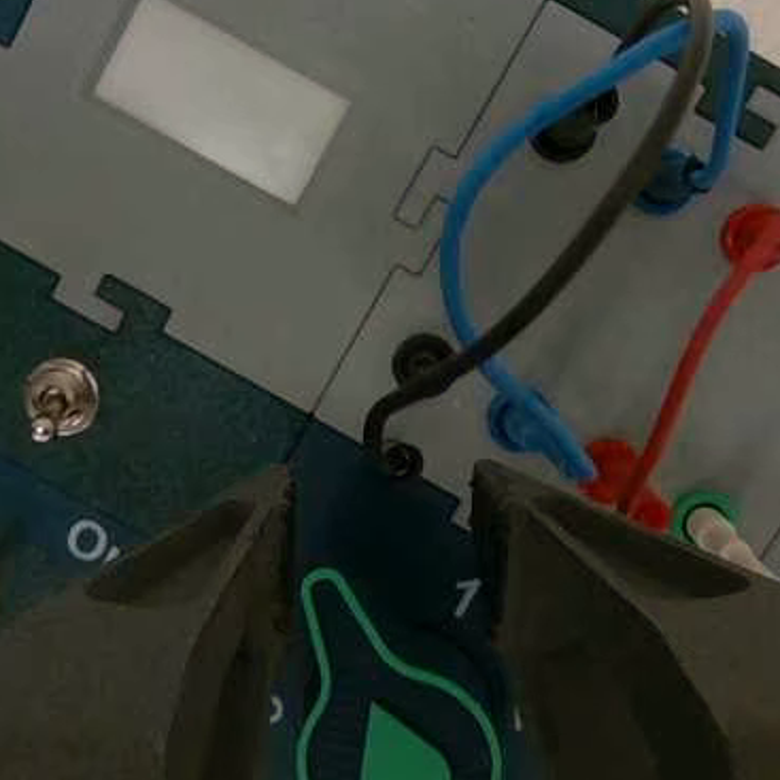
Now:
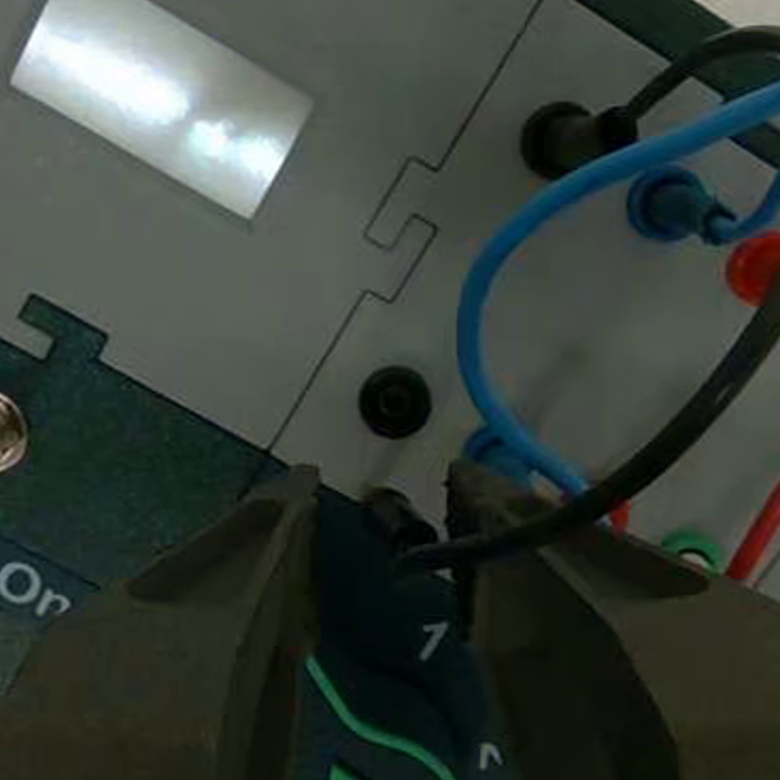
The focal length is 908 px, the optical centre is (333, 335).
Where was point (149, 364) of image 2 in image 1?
[205, 335]
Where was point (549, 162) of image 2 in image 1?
[552, 146]
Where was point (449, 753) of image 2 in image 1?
[485, 701]
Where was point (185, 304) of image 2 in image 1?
[238, 281]
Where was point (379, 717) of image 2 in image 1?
[414, 656]
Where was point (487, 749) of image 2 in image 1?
[520, 718]
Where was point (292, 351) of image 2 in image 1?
[331, 321]
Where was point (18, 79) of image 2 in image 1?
[100, 91]
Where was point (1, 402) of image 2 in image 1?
[77, 370]
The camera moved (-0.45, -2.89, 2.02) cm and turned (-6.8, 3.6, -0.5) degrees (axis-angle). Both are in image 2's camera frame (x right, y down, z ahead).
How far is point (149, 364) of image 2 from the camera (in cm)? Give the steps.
Match in image 1: (205, 335)
Lens distortion: small
With the camera's turn undone = (205, 335) rotated by (6.8, -3.6, 0.5) degrees = (145, 225)
Shift in y = 225 − 364 = -139 px
Pixels from centre = 225 − 335 = -110 px
Depth = (focal length × move down − pixels from centre × move ahead) ÷ shift = (908 × (-2.89) − (-110) × 2.02) ÷ (-139) = (-2624.12 − (-222.2)) ÷ (-139) = -2401.92 ÷ (-139) = 17.3 cm
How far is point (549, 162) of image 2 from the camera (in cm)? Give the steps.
Match in image 1: (552, 146)
Lens distortion: small
With the camera's turn undone = (552, 146) rotated by (6.8, -3.6, 0.5) degrees = (501, 35)
Shift in y = 35 − 162 = -127 px
Pixels from centre = 35 − 335 = -300 px
Depth = (focal length × move down − pixels from centre × move ahead) ÷ shift = (908 × (-2.89) − (-300) × 2.02) ÷ (-127) = (-2624.12 − (-606)) ÷ (-127) = -2018.12 ÷ (-127) = 15.9 cm
